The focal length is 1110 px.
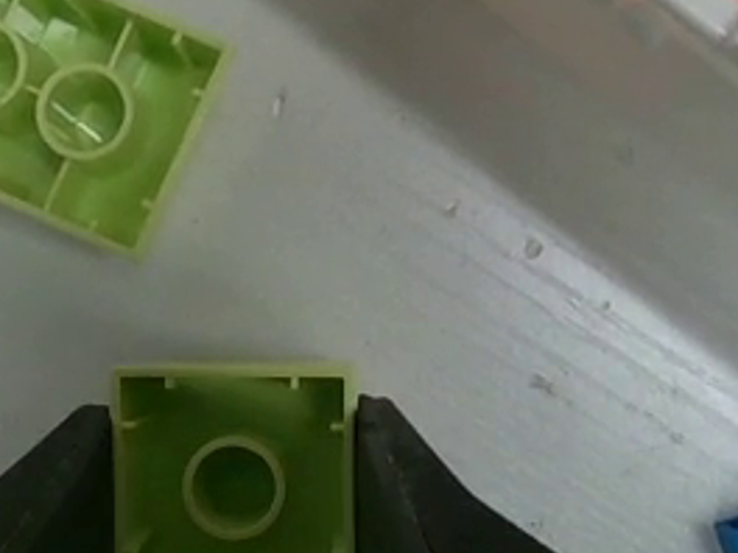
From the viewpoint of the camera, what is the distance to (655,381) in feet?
0.544

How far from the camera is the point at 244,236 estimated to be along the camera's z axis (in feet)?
0.545

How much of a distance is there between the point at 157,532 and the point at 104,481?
0.062ft

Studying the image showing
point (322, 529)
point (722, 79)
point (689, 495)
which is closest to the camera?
point (722, 79)

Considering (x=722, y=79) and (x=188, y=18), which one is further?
(x=188, y=18)

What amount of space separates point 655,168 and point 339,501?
69 mm

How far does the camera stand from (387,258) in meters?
0.166

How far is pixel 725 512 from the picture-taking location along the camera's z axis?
6.50 inches

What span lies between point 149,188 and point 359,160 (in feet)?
0.119

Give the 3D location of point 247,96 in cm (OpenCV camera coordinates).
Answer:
(-1.9, -2.7, 16.7)

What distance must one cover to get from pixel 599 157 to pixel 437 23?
0.031 metres

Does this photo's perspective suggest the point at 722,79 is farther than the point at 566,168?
No

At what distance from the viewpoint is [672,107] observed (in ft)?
0.468

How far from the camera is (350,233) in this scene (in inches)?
6.54

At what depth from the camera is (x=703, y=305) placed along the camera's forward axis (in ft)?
0.545

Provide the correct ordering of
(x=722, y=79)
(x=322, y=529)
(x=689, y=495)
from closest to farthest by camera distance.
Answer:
(x=722, y=79) < (x=322, y=529) < (x=689, y=495)

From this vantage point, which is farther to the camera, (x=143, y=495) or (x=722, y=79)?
(x=143, y=495)

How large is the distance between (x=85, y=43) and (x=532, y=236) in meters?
0.070

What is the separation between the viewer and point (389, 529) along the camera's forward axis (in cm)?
10.1

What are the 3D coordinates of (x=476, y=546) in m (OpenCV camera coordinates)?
(0.009, 0.023, 0.094)

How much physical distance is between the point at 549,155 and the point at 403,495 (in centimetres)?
7.6

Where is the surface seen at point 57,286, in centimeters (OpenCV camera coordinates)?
(-4.8, 0.2, 16.6)

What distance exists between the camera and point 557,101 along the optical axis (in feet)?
0.549
